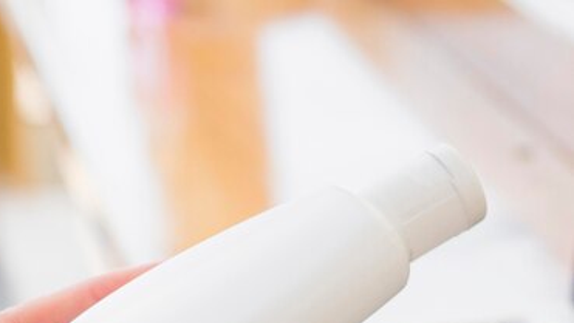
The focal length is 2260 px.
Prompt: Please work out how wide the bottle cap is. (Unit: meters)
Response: 0.025 m

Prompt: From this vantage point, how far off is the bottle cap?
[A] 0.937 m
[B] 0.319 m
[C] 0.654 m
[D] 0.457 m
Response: [C]

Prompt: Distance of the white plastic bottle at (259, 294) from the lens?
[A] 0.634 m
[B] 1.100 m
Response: [A]

